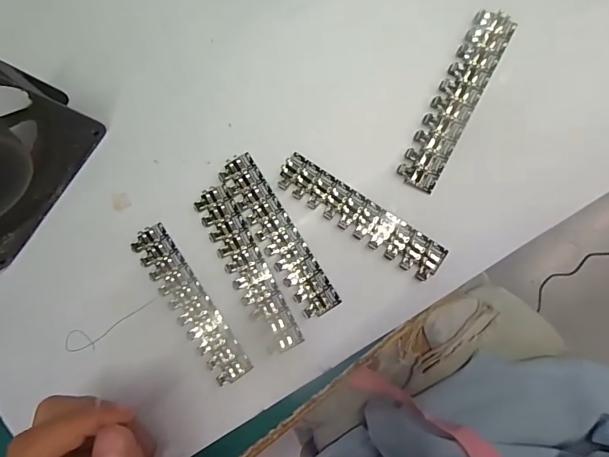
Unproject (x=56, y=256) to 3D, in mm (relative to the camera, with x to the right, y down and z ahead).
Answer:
(-169, 19, 281)

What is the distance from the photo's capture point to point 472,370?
366 mm

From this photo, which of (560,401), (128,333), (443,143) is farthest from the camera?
(560,401)

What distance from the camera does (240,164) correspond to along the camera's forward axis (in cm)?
25.9

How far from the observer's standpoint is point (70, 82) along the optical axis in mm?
274

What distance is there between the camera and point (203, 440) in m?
0.261

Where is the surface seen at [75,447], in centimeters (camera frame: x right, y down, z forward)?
(-11.1, 10.6, 19.9)

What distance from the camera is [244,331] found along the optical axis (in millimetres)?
257

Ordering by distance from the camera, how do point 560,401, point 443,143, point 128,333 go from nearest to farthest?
1. point 443,143
2. point 128,333
3. point 560,401

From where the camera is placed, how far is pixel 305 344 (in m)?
0.253

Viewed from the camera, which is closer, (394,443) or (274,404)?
(274,404)

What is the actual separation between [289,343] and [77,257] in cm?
15.6

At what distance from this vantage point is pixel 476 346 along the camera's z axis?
0.364 metres

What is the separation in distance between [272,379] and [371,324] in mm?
70

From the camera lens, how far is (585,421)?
342 mm

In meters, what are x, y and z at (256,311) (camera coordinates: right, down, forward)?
(-0.030, 0.051, 0.255)

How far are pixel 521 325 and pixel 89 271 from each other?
355mm

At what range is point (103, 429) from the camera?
0.203m

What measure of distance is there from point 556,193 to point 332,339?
0.527ft

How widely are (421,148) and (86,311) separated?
246 millimetres

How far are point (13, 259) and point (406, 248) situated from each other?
263 mm

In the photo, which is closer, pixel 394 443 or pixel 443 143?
pixel 443 143

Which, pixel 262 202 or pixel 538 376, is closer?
pixel 262 202
